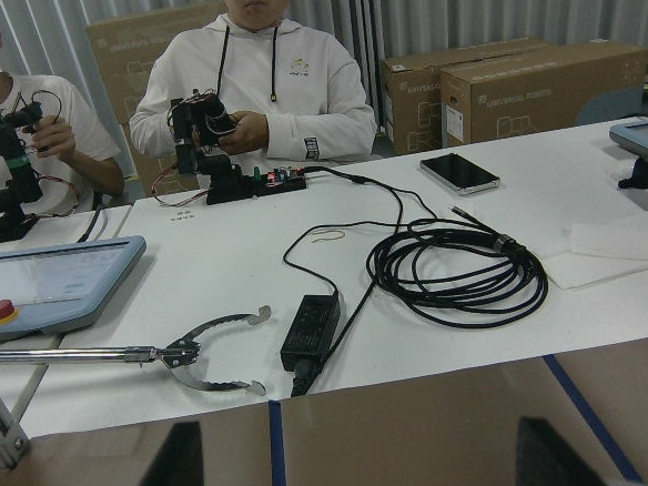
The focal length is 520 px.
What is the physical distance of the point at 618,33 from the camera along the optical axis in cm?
325.3

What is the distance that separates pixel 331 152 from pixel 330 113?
0.138 m

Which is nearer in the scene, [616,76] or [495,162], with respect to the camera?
[495,162]

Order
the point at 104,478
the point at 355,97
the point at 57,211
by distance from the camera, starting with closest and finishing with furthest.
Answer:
the point at 104,478
the point at 57,211
the point at 355,97

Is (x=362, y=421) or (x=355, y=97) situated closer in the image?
(x=362, y=421)

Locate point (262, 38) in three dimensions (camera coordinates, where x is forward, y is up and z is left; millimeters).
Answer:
(1310, 520, 156)

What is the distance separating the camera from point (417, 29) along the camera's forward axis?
3098 mm

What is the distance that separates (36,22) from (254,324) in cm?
294.3

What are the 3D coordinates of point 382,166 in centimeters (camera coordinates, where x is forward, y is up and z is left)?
(104.5, 15.4, -11.8)

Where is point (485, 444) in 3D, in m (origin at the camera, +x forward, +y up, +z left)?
(0.382, -0.149, -0.119)

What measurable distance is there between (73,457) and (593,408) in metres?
0.414

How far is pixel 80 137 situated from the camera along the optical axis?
1.339 metres

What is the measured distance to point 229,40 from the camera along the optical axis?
1.310 meters

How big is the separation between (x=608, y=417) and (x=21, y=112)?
1078 millimetres

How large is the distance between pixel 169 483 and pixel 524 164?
0.955 meters

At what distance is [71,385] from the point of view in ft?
1.993

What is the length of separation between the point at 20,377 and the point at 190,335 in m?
0.214

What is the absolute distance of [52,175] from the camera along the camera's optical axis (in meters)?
1.237

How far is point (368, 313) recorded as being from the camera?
649 mm

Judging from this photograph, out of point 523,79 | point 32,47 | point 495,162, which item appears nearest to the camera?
point 495,162

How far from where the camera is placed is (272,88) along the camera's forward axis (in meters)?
1.302

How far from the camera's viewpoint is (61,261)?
32.12 inches

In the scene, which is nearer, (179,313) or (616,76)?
(179,313)
